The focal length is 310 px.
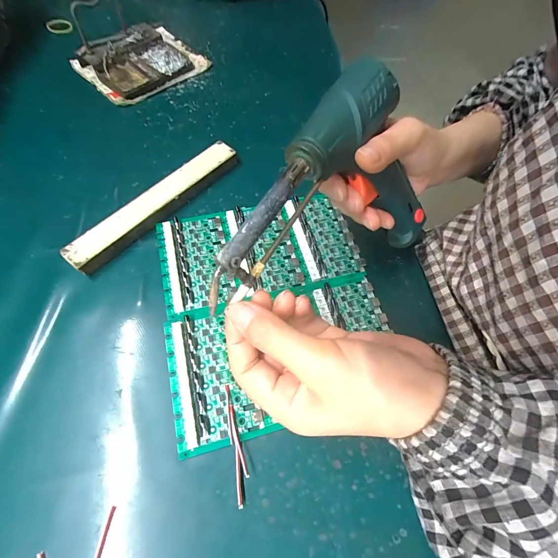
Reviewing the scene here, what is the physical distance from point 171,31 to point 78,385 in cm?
51.4

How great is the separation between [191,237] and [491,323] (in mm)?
275

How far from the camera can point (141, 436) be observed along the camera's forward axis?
0.228 m

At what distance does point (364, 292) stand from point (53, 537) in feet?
0.941

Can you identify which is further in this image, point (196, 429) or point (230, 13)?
point (230, 13)

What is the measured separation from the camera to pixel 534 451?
0.132 m

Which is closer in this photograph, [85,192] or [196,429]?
[196,429]

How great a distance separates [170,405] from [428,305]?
9.37 inches

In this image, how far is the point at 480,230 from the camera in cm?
25.1

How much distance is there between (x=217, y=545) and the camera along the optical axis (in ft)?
0.662

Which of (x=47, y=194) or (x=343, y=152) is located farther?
(x=47, y=194)

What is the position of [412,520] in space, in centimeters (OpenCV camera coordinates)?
(9.2, 16.6, 21.2)

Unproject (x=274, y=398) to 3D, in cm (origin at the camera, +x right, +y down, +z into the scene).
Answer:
(-0.3, 6.8, 17.6)

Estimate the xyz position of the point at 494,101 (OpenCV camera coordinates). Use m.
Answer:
(0.201, -0.166, 0.288)

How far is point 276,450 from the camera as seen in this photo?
0.228 metres

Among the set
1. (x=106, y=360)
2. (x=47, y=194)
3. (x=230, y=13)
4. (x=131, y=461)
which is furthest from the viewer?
(x=230, y=13)

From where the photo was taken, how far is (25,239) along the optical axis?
0.965 ft

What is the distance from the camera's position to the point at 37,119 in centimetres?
37.2

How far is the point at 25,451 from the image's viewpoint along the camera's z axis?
0.217 m

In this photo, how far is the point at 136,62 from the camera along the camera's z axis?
1.383 ft

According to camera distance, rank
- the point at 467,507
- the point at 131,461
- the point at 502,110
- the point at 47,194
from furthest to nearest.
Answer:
the point at 47,194
the point at 502,110
the point at 131,461
the point at 467,507

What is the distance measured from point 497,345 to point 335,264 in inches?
5.77

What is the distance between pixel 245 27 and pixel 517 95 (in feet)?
1.380
